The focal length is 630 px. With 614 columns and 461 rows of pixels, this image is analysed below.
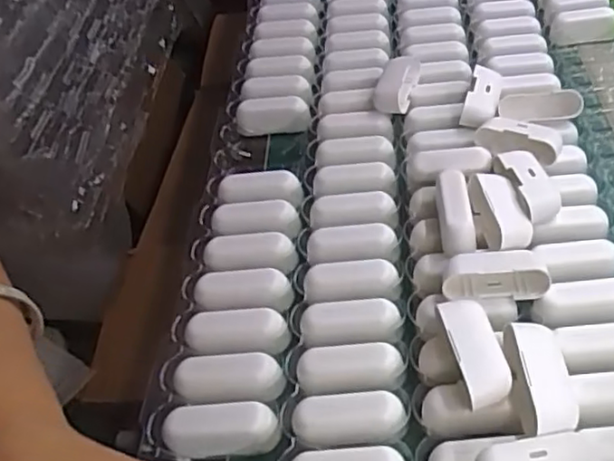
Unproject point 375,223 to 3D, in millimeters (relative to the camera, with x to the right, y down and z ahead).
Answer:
(50, -5, 450)

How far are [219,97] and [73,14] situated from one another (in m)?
0.301

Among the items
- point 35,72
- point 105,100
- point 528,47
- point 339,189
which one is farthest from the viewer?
point 105,100

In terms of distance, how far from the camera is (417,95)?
527 mm

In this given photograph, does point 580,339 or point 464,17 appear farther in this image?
point 464,17

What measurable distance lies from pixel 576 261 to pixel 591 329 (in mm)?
49

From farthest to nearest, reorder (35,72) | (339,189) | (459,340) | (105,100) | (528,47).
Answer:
1. (105,100)
2. (35,72)
3. (528,47)
4. (339,189)
5. (459,340)

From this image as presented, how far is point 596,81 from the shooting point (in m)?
0.531

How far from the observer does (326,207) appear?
1.538 ft

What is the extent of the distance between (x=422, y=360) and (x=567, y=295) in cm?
10.0

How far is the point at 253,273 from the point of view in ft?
1.457

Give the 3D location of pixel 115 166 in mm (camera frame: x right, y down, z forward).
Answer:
(-290, -103, 1030)

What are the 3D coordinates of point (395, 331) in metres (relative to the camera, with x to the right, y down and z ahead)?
(0.056, 0.062, 0.398)

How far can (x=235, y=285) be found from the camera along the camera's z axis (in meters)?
0.441

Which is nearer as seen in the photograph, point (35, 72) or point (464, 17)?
point (464, 17)

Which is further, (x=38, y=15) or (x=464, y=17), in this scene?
(x=38, y=15)

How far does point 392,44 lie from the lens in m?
0.590

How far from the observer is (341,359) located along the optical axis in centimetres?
39.0

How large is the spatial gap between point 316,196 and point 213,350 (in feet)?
0.442

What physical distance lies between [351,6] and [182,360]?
39.3 cm

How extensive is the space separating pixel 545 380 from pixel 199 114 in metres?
0.970

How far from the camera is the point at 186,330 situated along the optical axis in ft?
1.399

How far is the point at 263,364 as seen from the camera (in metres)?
0.400
